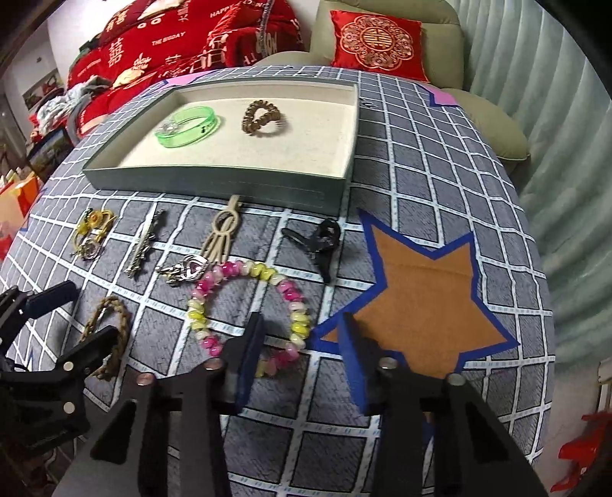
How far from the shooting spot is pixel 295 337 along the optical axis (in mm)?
120

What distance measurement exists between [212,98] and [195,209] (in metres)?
0.243

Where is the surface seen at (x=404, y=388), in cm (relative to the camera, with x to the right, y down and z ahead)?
(3.5, 4.2, 6.4)

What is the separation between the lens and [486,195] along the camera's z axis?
0.188 metres

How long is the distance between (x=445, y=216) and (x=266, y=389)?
7.25 inches

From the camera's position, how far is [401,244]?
15.4 centimetres

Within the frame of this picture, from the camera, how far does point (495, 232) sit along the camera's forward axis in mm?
164

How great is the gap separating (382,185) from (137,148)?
296 millimetres

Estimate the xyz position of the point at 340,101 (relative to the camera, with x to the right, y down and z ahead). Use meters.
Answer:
(0.054, -0.212, 0.257)

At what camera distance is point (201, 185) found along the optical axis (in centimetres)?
16.2

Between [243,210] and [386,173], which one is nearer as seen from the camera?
[243,210]

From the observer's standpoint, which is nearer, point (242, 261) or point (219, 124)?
point (242, 261)

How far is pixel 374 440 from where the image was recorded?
95 millimetres

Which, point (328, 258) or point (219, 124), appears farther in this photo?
point (219, 124)

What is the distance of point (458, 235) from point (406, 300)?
8.2 centimetres

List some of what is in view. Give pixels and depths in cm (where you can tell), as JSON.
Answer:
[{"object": "braided tan bracelet", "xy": [124, 331]}, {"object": "brown coil hair tie", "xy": [262, 117]}, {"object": "green bangle", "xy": [187, 126]}, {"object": "pink-yellow bead bracelet", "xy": [249, 302]}, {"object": "grey tray", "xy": [214, 187], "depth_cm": 16.2}, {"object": "silver hairpin", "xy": [145, 241], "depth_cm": 15.2}]

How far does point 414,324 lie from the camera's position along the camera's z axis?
0.416 ft

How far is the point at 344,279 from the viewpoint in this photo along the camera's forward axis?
14.1 cm
